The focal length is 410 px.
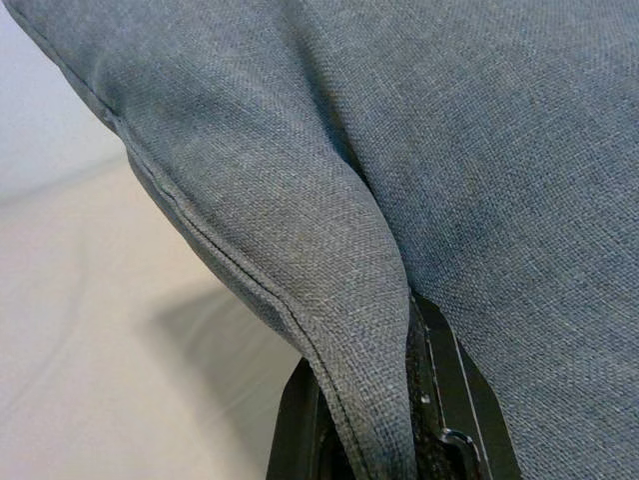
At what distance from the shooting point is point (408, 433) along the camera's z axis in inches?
2.50

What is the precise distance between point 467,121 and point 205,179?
67mm

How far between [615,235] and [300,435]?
0.259 feet

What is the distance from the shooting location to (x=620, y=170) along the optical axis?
89 millimetres

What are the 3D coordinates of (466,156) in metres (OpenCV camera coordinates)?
(0.035, -0.020, 0.098)

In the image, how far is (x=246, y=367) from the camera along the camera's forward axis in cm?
46.6

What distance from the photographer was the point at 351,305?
0.073 m

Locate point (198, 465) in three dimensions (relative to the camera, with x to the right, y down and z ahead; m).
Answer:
(-0.123, 0.223, 0.399)

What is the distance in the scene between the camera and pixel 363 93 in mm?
109

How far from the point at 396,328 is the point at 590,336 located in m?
0.047

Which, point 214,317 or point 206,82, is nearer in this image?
point 206,82

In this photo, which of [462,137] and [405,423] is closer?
[405,423]

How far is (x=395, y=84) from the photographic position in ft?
0.351

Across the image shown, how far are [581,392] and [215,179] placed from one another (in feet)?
0.310

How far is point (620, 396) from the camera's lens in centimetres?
8.2

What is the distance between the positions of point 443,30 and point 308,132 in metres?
0.044

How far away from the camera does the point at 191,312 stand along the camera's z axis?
0.533 metres

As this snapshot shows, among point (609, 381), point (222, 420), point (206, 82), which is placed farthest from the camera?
point (222, 420)

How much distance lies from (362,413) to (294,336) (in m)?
0.017

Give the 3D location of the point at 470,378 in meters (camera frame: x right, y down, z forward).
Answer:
(0.026, 0.024, 0.071)

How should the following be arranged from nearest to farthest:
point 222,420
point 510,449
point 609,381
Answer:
point 510,449
point 609,381
point 222,420

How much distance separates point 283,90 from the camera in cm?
11.1

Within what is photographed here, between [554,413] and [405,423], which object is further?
[554,413]
